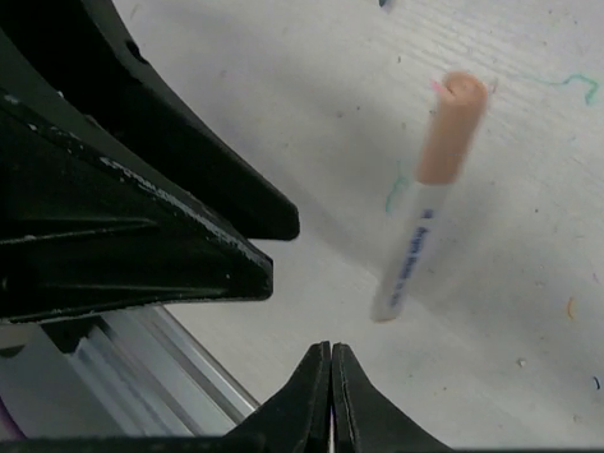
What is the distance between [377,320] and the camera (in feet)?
0.822

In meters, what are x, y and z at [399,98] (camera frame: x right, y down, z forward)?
(0.048, -0.063, 0.250)

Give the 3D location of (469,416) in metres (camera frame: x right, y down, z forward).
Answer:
(0.078, 0.089, 0.223)

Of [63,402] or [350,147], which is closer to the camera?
[350,147]

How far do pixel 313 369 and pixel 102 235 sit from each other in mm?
66

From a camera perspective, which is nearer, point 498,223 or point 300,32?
point 498,223

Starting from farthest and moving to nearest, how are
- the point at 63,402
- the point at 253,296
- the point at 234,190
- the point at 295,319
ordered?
the point at 63,402 > the point at 295,319 > the point at 234,190 > the point at 253,296

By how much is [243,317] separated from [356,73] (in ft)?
0.492

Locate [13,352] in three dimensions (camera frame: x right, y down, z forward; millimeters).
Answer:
(-234, 103, 412)

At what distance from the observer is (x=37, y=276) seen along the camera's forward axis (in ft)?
0.481

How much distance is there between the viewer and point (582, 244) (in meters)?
0.203

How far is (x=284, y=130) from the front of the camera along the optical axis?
28.6 centimetres

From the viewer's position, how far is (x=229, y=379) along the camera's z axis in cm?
29.9

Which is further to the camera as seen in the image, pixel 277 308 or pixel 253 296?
pixel 277 308

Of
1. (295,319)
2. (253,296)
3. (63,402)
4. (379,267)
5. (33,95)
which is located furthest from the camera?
(63,402)

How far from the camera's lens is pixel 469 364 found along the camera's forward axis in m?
0.225

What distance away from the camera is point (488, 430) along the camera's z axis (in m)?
0.218

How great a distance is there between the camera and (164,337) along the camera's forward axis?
326 mm

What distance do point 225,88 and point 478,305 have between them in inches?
7.60

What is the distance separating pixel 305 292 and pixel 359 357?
4.6cm

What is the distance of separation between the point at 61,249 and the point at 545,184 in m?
0.187

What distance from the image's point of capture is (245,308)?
0.295 meters
